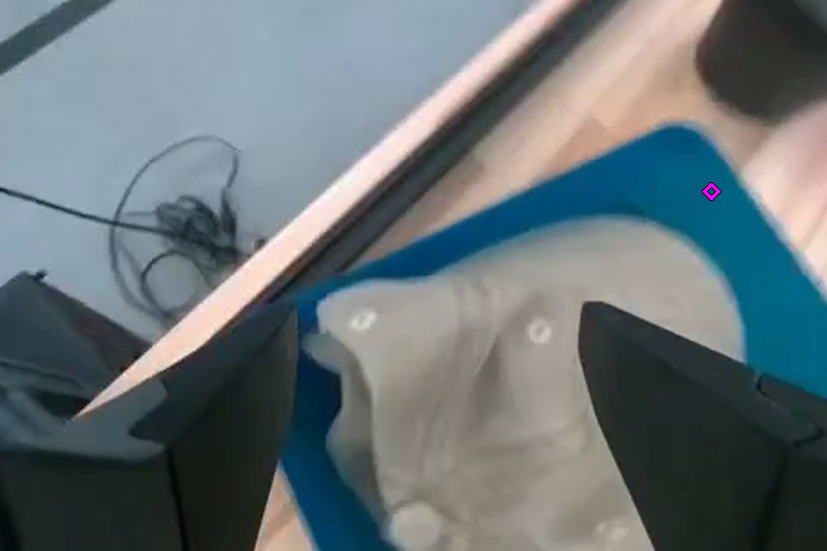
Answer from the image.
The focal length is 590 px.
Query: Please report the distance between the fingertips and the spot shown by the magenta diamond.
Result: around 25.9 centimetres
